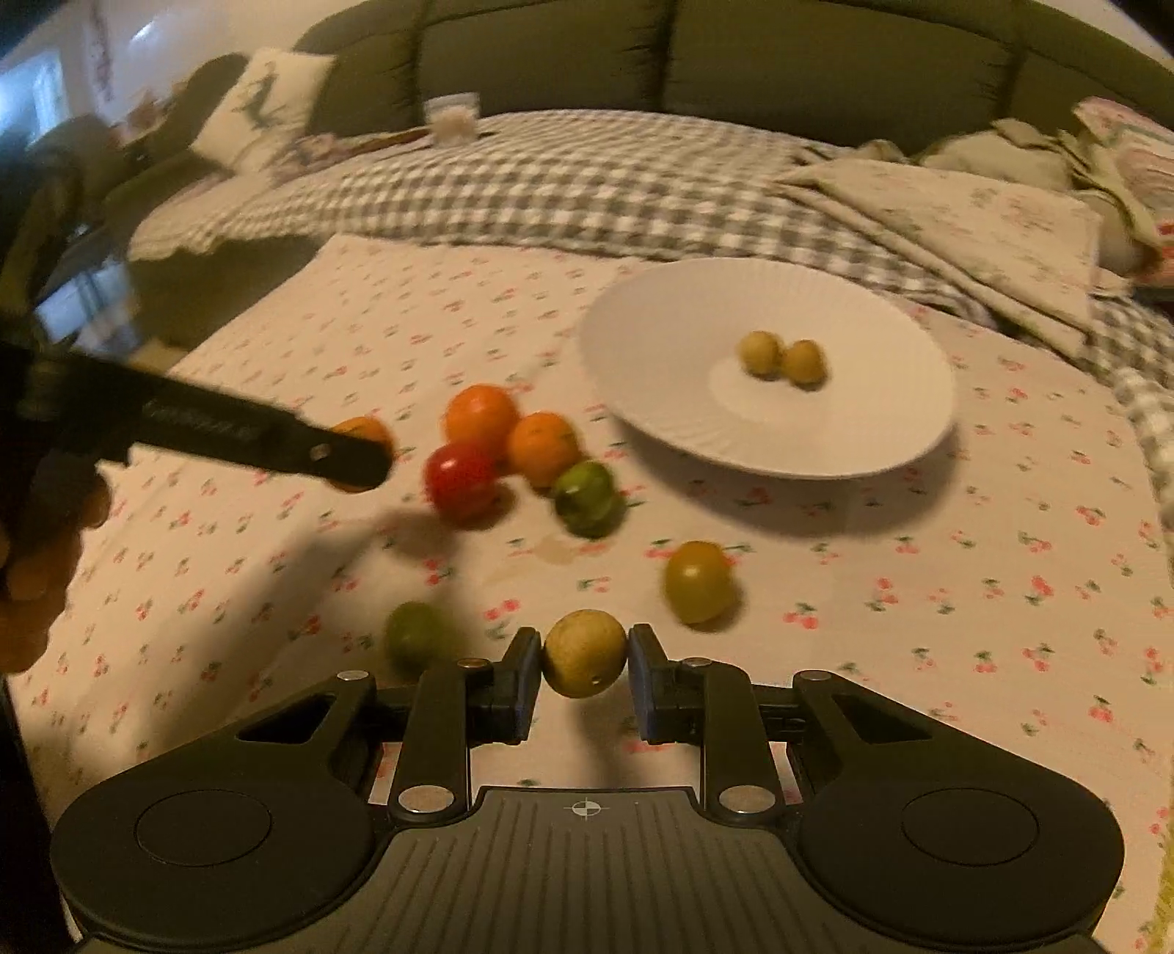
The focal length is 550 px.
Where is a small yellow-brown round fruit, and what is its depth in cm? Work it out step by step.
Pixel: (585, 654)
Opposite edges: (585, 610), (585, 698)
Size in the image = 698 - 610 = 88 px
Real size ≈ 2.2 cm
Distance = focal length * real size / size in the image = 550 * 2.2 / 88 = 13.8 cm
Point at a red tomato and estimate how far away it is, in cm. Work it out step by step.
Pixel: (461, 479)
Opposite edges: (426, 494), (497, 474)
Size in the image = sqrt((497 - 426)^2 + (494 - 474)^2) = 74 px
Real size ≈ 3.5 cm
Distance = focal length * real size / size in the image = 550 * 3.5 / 74 = 26.0 cm
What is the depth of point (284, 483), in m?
0.292
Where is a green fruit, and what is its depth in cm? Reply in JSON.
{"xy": [414, 632], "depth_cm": 19.4}
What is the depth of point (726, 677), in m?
0.090
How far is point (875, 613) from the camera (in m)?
0.205
